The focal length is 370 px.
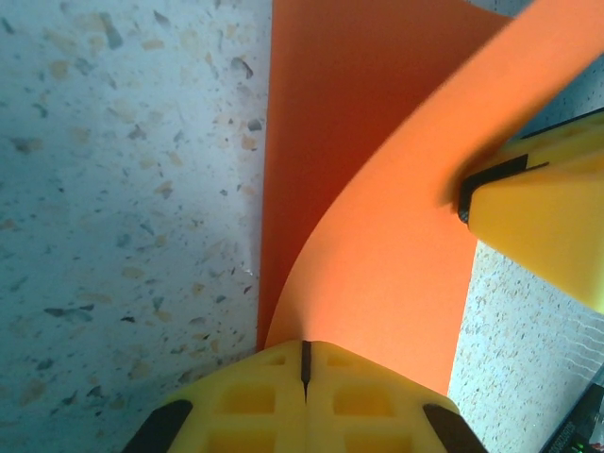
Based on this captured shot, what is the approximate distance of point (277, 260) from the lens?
82 millimetres

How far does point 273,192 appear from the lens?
0.077 m

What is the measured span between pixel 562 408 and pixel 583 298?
31.4 cm

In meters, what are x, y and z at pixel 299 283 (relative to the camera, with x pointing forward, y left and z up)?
(0.087, 0.001, -0.014)

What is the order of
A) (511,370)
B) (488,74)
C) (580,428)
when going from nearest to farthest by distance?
(488,74)
(511,370)
(580,428)

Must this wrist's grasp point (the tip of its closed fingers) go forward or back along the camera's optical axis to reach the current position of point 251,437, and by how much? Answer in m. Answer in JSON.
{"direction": "back", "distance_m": 0.037}

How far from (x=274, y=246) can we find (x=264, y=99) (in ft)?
0.100

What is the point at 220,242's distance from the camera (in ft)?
0.239

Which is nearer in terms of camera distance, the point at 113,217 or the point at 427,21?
the point at 113,217

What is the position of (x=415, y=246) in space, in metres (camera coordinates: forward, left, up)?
(0.114, -0.035, -0.006)

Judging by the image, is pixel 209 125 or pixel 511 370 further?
pixel 511 370

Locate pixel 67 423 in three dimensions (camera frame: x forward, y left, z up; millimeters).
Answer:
(63, 41, -34)

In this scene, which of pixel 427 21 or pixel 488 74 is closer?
pixel 427 21

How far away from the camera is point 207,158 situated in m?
0.067

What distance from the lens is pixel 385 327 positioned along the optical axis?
11.5 cm

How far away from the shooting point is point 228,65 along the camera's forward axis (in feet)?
0.214

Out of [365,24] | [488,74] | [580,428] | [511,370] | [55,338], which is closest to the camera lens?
[55,338]

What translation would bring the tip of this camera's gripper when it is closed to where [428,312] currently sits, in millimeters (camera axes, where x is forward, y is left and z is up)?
(37, -44, 4)

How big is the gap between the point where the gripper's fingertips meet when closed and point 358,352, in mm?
23

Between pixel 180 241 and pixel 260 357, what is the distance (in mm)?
31

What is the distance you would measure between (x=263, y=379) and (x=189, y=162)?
0.043 m

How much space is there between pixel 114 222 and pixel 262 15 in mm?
45

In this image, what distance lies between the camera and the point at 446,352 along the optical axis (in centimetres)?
14.7

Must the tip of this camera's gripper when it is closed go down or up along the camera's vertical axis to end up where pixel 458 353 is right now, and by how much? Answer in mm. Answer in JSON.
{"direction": "down", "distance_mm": 20}

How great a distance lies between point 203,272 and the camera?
2.84 inches

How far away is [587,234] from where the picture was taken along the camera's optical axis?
84mm
